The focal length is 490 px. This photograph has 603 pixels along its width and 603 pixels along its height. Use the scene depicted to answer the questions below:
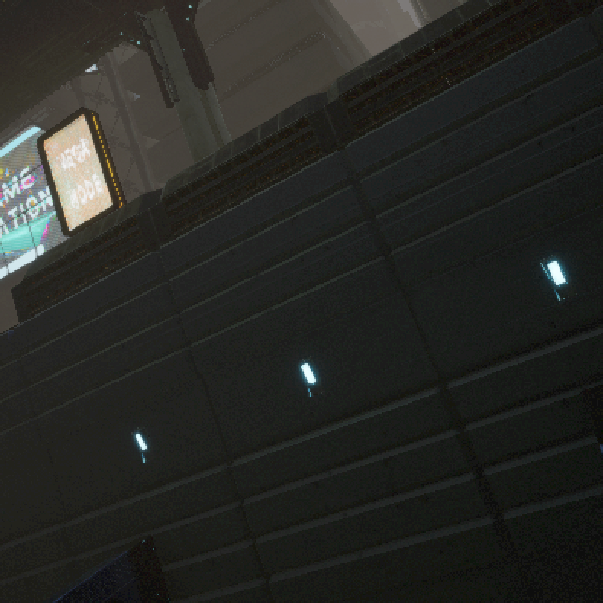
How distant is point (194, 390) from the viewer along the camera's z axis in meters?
13.9

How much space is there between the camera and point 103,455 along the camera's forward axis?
1546cm

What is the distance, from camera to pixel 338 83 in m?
12.2

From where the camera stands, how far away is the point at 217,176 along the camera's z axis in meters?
13.7

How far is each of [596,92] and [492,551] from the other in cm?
972

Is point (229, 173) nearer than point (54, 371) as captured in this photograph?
Yes

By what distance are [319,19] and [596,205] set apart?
64.3 feet

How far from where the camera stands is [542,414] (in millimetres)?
9785

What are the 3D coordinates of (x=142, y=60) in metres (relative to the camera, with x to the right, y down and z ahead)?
(-8.91, -13.78, 27.60)

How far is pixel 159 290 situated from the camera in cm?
1399

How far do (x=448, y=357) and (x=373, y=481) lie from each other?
3308mm

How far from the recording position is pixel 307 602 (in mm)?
12522

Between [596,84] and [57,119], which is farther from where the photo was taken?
[57,119]

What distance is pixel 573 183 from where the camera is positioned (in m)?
9.12

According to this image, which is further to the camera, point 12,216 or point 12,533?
point 12,216

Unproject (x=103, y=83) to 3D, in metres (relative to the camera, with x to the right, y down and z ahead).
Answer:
(-14.99, -16.84, 37.77)

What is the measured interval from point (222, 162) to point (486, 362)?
865 centimetres

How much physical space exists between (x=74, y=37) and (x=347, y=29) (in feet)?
55.8

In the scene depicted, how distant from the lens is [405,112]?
11.0 m

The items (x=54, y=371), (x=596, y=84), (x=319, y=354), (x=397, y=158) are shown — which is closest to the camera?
(x=596, y=84)

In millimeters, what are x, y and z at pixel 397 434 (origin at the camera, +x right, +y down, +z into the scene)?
(2214, 2919, 11222)

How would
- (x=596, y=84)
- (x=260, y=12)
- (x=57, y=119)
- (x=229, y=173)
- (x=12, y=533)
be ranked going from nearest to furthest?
(x=596, y=84), (x=229, y=173), (x=12, y=533), (x=260, y=12), (x=57, y=119)

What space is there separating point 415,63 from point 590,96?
4052 millimetres
